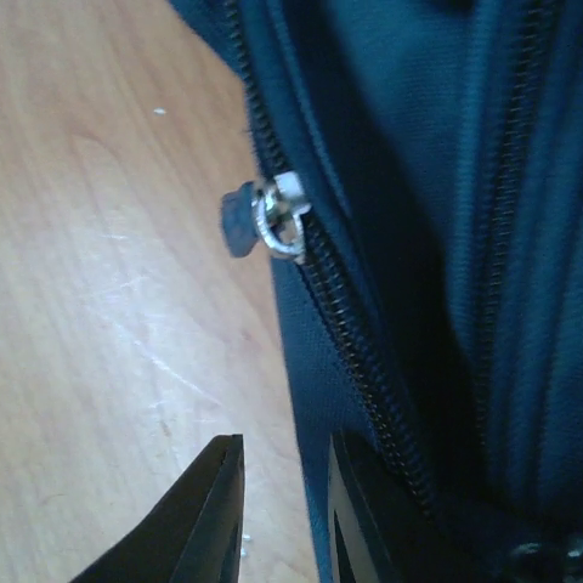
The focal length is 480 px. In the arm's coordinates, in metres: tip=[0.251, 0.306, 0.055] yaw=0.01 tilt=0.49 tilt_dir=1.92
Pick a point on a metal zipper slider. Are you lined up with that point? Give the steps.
Metal zipper slider: at (265, 211)
Where the gripper would land: (314, 410)
Gap right in the picture ≈ -0.002 m
Gap up in the picture ≈ 0.048 m
Picture right, in the arm's axes = (cos(yaw), sin(yaw)) = (cos(0.01), sin(0.01)) = (1.000, 0.010)
Picture up, in the arm's axes = (-sin(yaw), cos(yaw)) = (-0.010, 1.000)
Move = gap right × picture right + gap up × picture up = -0.002 × (1.000, 0.010) + 0.048 × (-0.010, 1.000) = (-0.002, 0.048) m
New position = tip + move = (0.251, 0.306) + (-0.002, 0.048) = (0.249, 0.354) m
Distance to move = √((-0.002)² + 0.048²) = 0.048 m
Lined up (within 0.02 m)? 0.048 ≥ 0.02, so no
